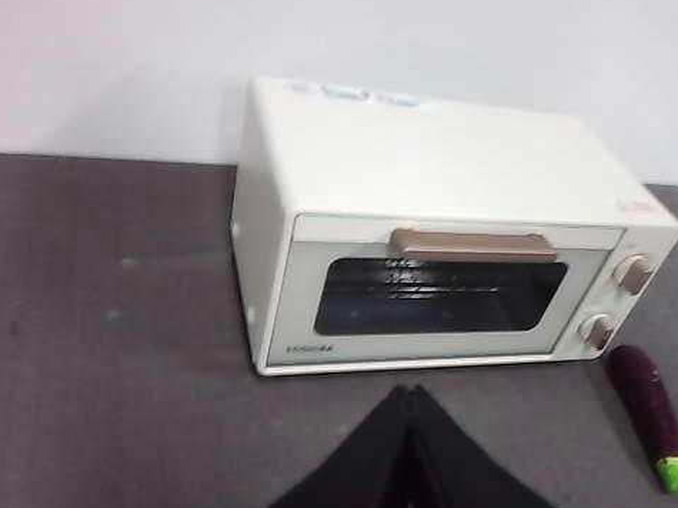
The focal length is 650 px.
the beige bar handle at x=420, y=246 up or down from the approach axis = down
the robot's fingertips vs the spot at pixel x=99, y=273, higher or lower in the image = lower
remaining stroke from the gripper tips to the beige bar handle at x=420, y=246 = 34 cm
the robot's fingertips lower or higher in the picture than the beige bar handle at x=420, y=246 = lower
